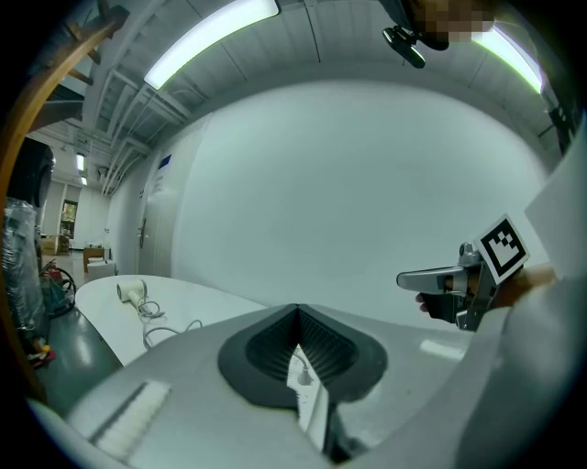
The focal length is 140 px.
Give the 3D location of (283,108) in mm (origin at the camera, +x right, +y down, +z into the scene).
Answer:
(-66, -754, 651)

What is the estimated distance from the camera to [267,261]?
0.588m

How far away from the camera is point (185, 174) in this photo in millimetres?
840

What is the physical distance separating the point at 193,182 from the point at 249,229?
0.604 meters

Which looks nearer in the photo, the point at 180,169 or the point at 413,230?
the point at 413,230

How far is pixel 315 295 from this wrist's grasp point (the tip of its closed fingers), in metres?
0.453

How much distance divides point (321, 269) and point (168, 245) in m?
1.052

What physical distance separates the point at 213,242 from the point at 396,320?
92.8cm

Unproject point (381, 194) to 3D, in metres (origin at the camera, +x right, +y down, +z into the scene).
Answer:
(0.338, -0.160, 0.483)

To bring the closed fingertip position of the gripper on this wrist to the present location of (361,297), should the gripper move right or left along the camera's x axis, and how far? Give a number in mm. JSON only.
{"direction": "right", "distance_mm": 244}

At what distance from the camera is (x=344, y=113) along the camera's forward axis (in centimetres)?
54.8

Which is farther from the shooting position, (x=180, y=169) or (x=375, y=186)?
(x=180, y=169)

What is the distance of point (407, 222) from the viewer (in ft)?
1.462

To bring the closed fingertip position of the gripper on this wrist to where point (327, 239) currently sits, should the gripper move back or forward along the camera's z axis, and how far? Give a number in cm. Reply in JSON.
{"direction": "forward", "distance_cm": 41.7}

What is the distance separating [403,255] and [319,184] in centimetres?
43.3

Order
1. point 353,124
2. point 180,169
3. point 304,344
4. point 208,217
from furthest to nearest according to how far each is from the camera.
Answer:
1. point 180,169
2. point 208,217
3. point 353,124
4. point 304,344

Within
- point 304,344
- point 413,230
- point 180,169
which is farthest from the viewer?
point 180,169

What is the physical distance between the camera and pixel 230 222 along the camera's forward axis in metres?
0.664

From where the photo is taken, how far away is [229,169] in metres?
0.704

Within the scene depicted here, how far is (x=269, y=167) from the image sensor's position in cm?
63.0

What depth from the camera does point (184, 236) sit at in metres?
0.766

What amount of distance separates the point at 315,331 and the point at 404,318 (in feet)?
1.941

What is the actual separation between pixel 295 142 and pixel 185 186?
82.9cm

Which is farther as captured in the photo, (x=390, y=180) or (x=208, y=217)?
(x=208, y=217)

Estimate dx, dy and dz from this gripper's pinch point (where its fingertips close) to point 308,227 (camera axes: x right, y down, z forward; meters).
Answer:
(0.047, -0.084, 0.442)

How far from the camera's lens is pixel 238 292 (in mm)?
616

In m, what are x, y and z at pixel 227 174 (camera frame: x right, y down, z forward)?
(-0.386, -0.347, 0.706)
